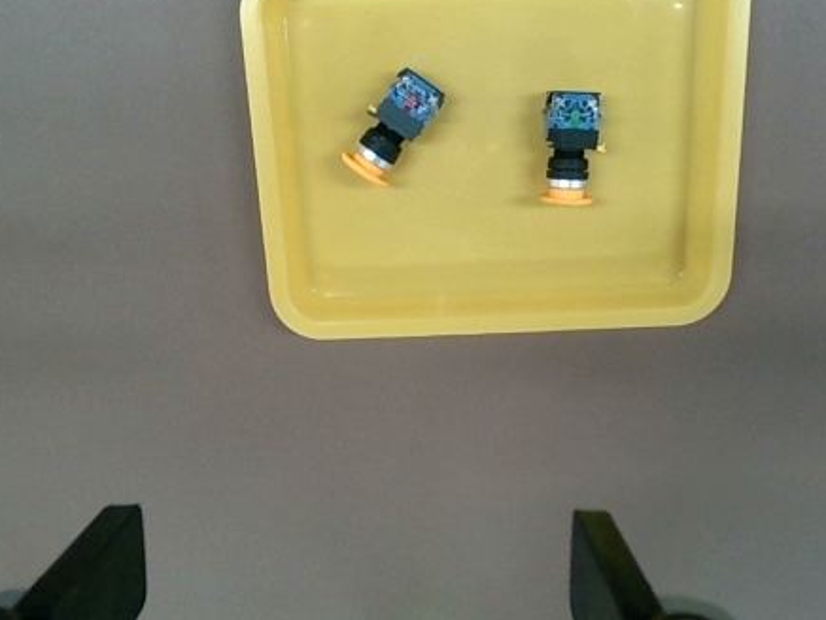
In this wrist-cam shot, should you move up or down to point straight at the yellow tray seen at x=445, y=250? -> up
how much further forward from the gripper tips to the yellow tray seen at x=445, y=250 -> about 39.4 centimetres
Give the horizontal offset in the image from the fingertips to the yellow tray seen at x=445, y=250. -> right: 3.7 centimetres
